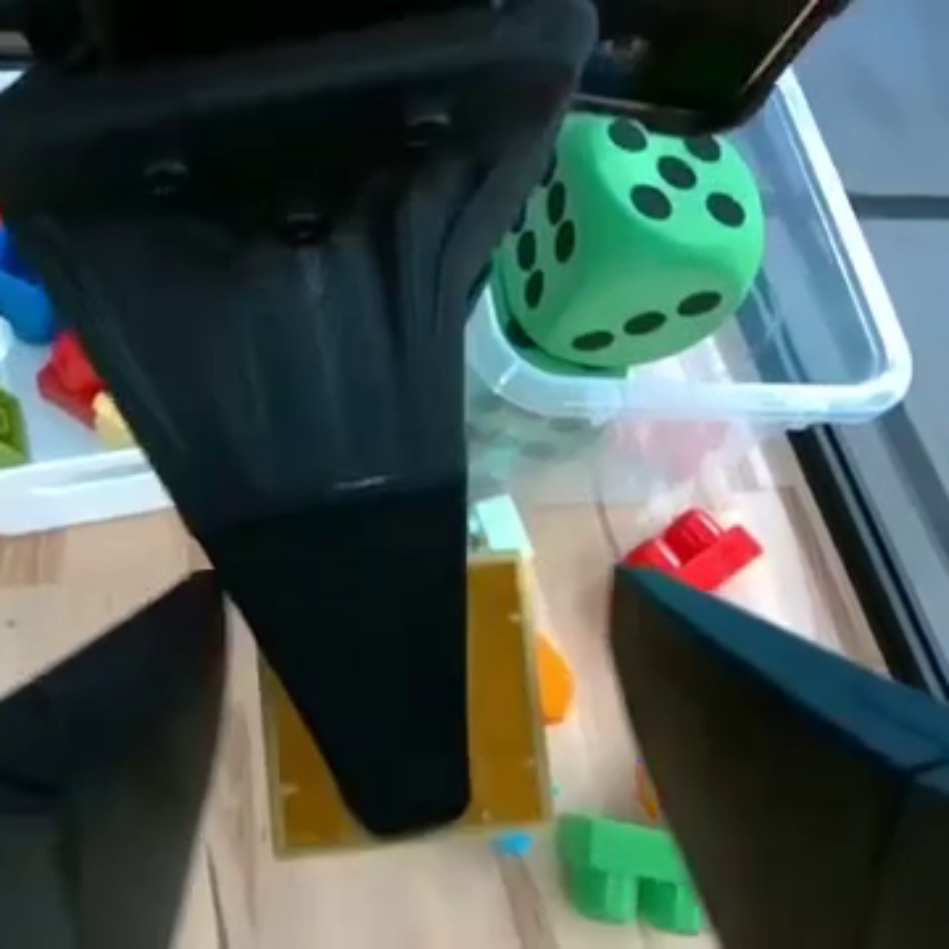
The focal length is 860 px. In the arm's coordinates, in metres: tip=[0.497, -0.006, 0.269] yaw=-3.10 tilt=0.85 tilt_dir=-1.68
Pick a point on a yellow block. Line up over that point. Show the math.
Yellow block: pixel (317, 829)
Where the gripper would land: (439, 613)
Gap right in the picture ≈ -0.014 m
Gap up in the picture ≈ -0.025 m
Picture right, in the arm's axes = (cos(yaw), sin(yaw)) = (cos(-3.10), sin(-3.10)) = (-0.999, -0.042)
Picture up, in the arm's axes = (-sin(yaw), cos(yaw)) = (0.042, -0.999)
Move = gap right · picture right + gap up · picture up = -0.014 · (-0.999, -0.042) + (-0.025) · (0.042, -0.999) = (0.013, 0.026) m
Goal = tip + move = (0.497, -0.006) + (0.013, 0.026) = (0.510, 0.020) m
Distance to move = √(0.013² + 0.026²) = 0.029 m
Lined up before moving (within 0.02 m)? 0.029 ≥ 0.02, so no
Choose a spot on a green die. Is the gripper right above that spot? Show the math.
Green die: pixel (633, 249)
Where the gripper would land: (439, 613)
Gap right in the picture ≈ 0.113 m
Gap up in the picture ≈ 0.183 m
Picture right, in the arm's axes = (cos(yaw), sin(yaw)) = (cos(-3.10), sin(-3.10)) = (-0.999, -0.042)
Picture up, in the arm's axes = (-sin(yaw), cos(yaw)) = (0.042, -0.999)
Move = gap right · picture right + gap up · picture up = 0.113 · (-0.999, -0.042) + 0.183 · (0.042, -0.999) = (-0.105, -0.188) m
Goal = tip + move = (0.497, -0.006) + (-0.105, -0.188) = (0.392, -0.194) m
Distance to move = √((-0.105)² + (-0.188)²) = 0.215 m
Lined up (within 0.02 m)? 0.215 ≥ 0.02, so no
